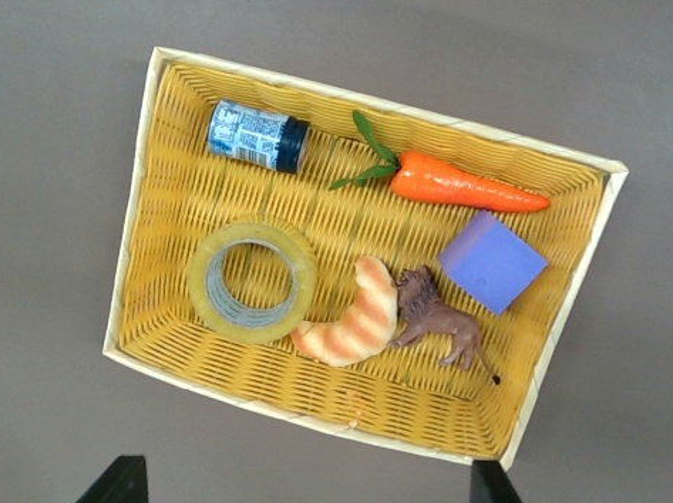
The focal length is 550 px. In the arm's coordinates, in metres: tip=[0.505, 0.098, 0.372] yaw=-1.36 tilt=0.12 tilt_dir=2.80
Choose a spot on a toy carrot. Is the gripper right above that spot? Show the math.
Toy carrot: pixel (421, 178)
Going straight down, the gripper lands at: (359, 250)
Offset right in the picture ≈ 0.055 m
Offset up in the picture ≈ 0.069 m
Picture right, in the arm's axes = (cos(yaw), sin(yaw)) = (cos(-1.36), sin(-1.36)) = (0.209, -0.978)
Picture up, in the arm's axes = (-sin(yaw), cos(yaw)) = (0.978, 0.209)
Move = offset right × picture right + offset up × picture up = 0.055 × (0.209, -0.978) + 0.069 × (0.978, 0.209) = (0.079, -0.039) m
Target = tip + move = (0.505, 0.098) + (0.079, -0.039) = (0.584, 0.059) m
Distance to move = √(0.079² + (-0.039)²) = 0.088 m
Lined up (within 0.02 m)? 0.088 ≥ 0.02, so no
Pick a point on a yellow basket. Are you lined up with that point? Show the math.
Yellow basket: pixel (399, 401)
Going straight down, the gripper lands at: (359, 250)
Offset right in the picture ≈ 0.037 m
Offset up in the picture ≈ -0.144 m
Picture right, in the arm's axes = (cos(yaw), sin(yaw)) = (cos(-1.36), sin(-1.36)) = (0.209, -0.978)
Picture up, in the arm's axes = (-sin(yaw), cos(yaw)) = (0.978, 0.209)
Move = offset right × picture right + offset up × picture up = 0.037 × (0.209, -0.978) + (-0.144) × (0.978, 0.209) = (-0.133, -0.066) m
Target = tip + move = (0.505, 0.098) + (-0.133, -0.066) = (0.372, 0.032) m
Distance to move = √((-0.133)² + (-0.066)²) = 0.148 m
Lined up (within 0.02 m)? 0.148 ≥ 0.02, so no
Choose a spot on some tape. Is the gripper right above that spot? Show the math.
Tape: pixel (241, 323)
Going straight down, the gripper lands at: (359, 250)
Offset right in the picture ≈ -0.109 m
Offset up in the picture ≈ -0.061 m
Picture right, in the arm's axes = (cos(yaw), sin(yaw)) = (cos(-1.36), sin(-1.36)) = (0.209, -0.978)
Picture up, in the arm's axes = (-sin(yaw), cos(yaw)) = (0.978, 0.209)
Move = offset right × picture right + offset up × picture up = -0.109 × (0.209, -0.978) + (-0.061) × (0.978, 0.209) = (-0.082, 0.094) m
Target = tip + move = (0.505, 0.098) + (-0.082, 0.094) = (0.423, 0.192) m
Distance to move = √((-0.082)² + 0.094²) = 0.125 m
Lined up (within 0.02 m)? 0.125 ≥ 0.02, so no
